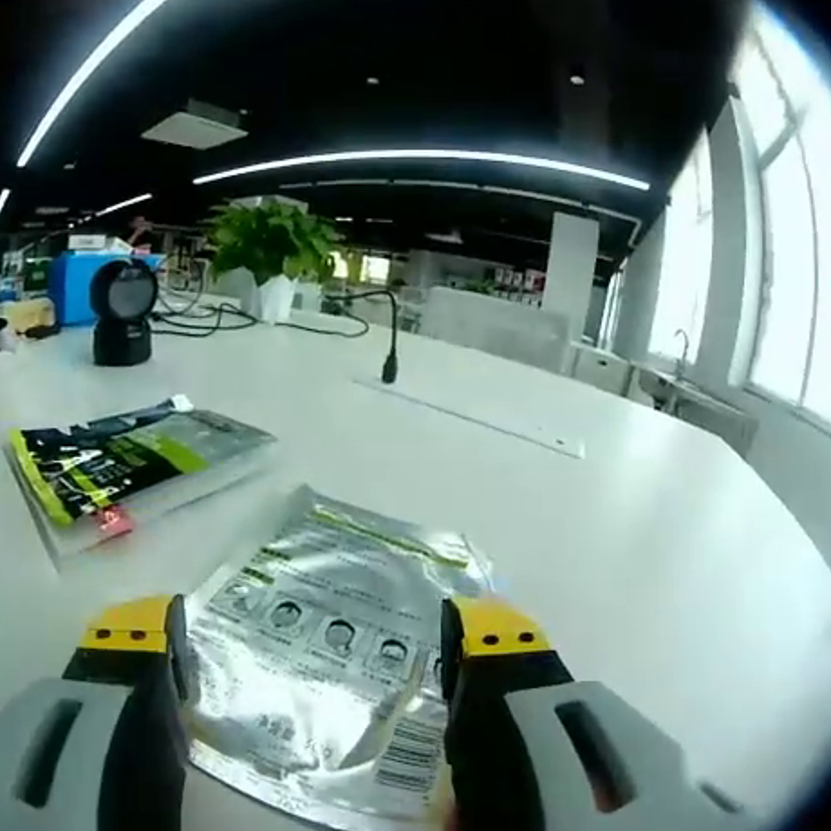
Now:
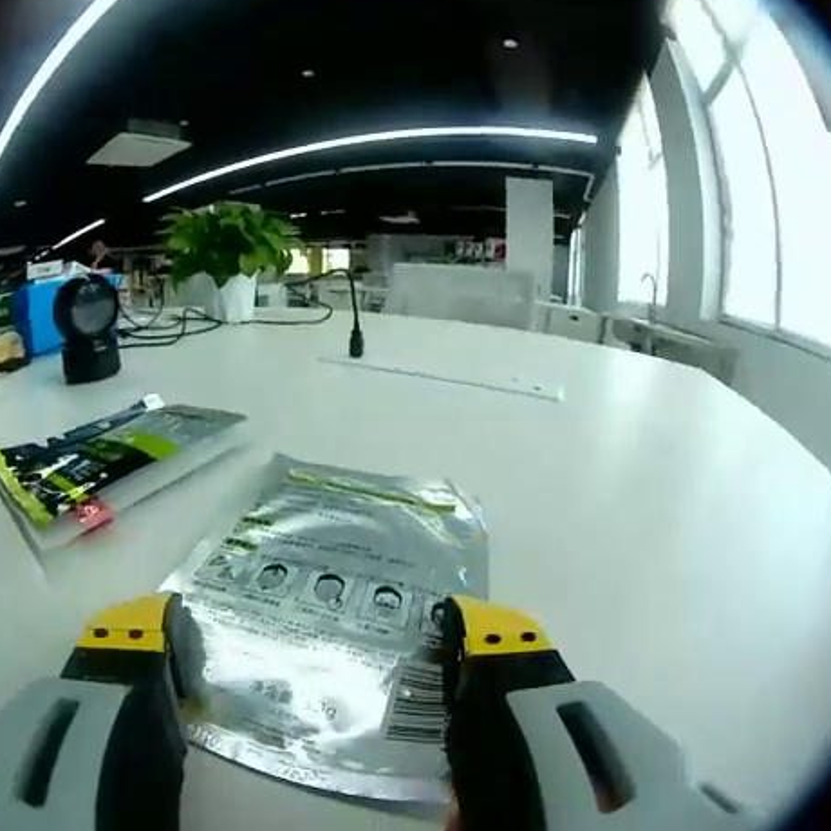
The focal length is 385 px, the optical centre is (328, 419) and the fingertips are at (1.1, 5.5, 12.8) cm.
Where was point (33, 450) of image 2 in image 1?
[55, 436]
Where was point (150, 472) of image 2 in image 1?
[175, 485]
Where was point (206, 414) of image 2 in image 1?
[235, 427]
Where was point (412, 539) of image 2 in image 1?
[423, 592]
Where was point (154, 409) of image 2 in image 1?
[182, 411]
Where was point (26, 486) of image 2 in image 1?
[45, 477]
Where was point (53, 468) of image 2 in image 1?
[75, 462]
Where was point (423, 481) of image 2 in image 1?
[439, 534]
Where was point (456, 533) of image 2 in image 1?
[465, 591]
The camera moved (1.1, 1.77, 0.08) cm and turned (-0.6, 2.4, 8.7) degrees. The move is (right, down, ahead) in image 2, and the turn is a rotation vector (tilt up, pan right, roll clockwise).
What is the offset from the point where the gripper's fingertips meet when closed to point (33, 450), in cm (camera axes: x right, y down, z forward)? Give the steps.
In image 1: (55, 436)
Lens distortion: too large to triangulate
Depth by eye ≈ 20.3 cm
Right of the camera ≈ -20.1 cm
Down from the camera ≈ 2.1 cm
Offset = (right, down, depth) - fingertips = (-20.1, 2.1, 20.3) - (1.1, 5.5, 12.8) = (-21.2, -3.4, 7.5) cm
Would closing now pinch that exact spot? no
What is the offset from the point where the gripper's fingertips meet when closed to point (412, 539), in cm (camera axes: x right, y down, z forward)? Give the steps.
In image 1: (423, 592)
Lens distortion: too large to triangulate
Depth by eye ≈ 15.9 cm
Right of the camera ≈ 3.6 cm
Down from the camera ≈ 5.2 cm
Offset = (right, down, depth) - fingertips = (3.6, 5.2, 15.9) - (1.1, 5.5, 12.8) = (2.5, -0.3, 3.1) cm
Would closing now pinch that exact spot? no
